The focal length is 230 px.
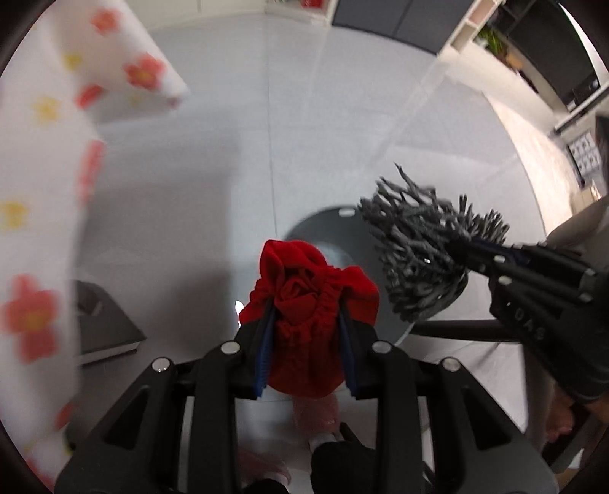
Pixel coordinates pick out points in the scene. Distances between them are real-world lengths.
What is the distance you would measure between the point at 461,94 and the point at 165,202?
1.613 m

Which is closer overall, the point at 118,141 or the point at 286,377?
the point at 286,377

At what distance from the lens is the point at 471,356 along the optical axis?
58.3 cm

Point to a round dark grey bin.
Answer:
[324, 231]

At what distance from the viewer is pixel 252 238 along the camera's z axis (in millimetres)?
553

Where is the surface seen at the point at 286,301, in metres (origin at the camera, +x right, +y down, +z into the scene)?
(-0.008, 0.024, 0.104)

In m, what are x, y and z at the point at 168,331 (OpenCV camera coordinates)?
(-0.330, 0.203, 0.464)

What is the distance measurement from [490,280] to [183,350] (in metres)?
0.581

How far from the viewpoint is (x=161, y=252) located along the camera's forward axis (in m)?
0.504

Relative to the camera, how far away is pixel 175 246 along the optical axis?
0.514 meters

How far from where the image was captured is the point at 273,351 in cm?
9.8

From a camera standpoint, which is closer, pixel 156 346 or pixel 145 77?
pixel 145 77

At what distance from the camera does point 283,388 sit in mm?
102

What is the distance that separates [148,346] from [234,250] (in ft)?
1.108

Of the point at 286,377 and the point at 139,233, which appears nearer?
the point at 286,377

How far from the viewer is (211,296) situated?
505 mm

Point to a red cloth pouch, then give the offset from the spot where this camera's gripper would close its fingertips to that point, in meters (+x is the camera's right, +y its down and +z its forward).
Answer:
[310,300], offset (0.003, -0.011, -0.026)

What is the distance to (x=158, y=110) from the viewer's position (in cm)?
23.2

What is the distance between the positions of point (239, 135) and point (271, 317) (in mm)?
657
